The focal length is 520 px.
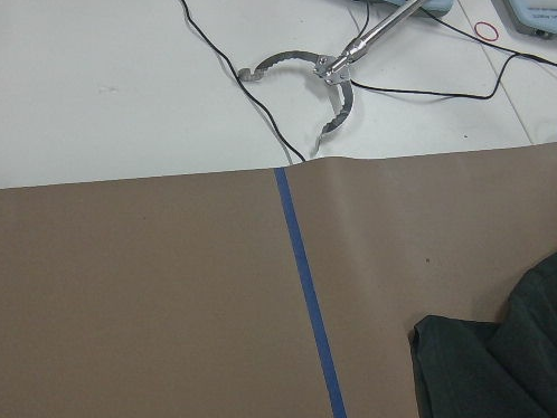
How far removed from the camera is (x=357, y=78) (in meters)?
0.728

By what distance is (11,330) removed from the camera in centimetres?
39.3

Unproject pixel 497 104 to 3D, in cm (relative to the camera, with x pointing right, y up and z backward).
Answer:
(32.1, 15.3, -75.3)

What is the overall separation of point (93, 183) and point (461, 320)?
0.346 metres

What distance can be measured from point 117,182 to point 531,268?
0.396 metres

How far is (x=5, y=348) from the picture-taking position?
0.386m

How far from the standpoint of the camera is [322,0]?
796 millimetres

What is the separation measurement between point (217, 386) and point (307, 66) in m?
0.473

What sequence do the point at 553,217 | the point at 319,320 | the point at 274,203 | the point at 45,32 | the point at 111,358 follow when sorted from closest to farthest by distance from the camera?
the point at 111,358, the point at 319,320, the point at 274,203, the point at 553,217, the point at 45,32

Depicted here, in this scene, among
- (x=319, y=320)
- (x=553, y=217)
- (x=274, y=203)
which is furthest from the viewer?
(x=553, y=217)

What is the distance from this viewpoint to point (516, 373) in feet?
1.408

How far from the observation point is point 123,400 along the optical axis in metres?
0.381

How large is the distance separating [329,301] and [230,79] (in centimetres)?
36.2

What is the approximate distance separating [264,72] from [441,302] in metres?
0.389

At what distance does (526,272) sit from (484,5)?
557mm

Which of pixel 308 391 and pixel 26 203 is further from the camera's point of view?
pixel 26 203

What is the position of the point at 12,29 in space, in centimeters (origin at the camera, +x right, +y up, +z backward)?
(-33.1, 22.4, -66.3)

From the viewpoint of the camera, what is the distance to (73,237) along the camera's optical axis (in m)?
0.435

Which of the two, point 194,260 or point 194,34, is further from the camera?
point 194,34

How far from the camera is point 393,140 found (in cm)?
68.4

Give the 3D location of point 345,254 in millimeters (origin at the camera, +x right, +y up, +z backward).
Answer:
(60, -41, -469)

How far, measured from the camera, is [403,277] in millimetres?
468

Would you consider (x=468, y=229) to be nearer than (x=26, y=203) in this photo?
No
